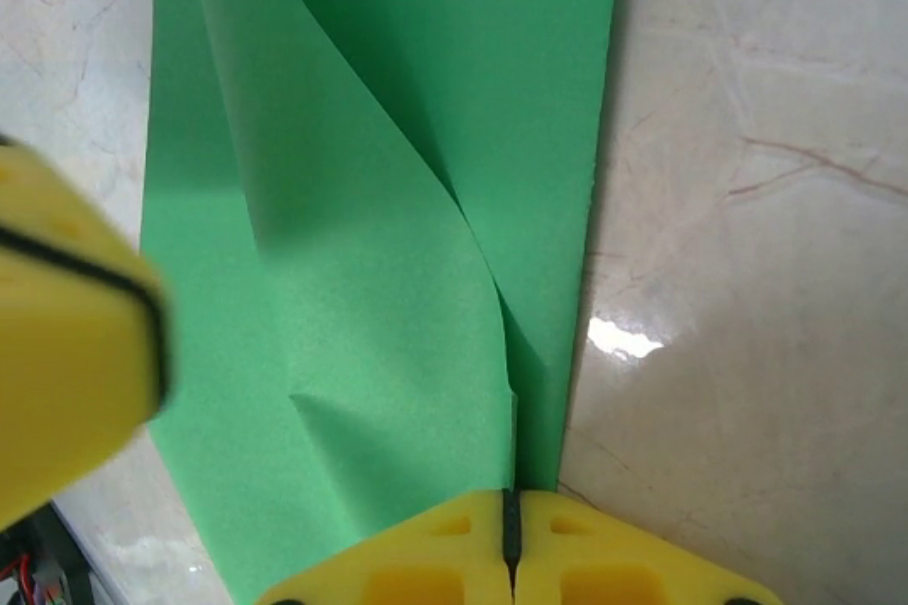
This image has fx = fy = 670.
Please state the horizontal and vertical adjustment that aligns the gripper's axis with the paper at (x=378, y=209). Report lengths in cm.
1.9 left / 4.0 up

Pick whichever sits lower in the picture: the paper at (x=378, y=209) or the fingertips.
the fingertips

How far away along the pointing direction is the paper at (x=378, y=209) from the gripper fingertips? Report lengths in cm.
2.0

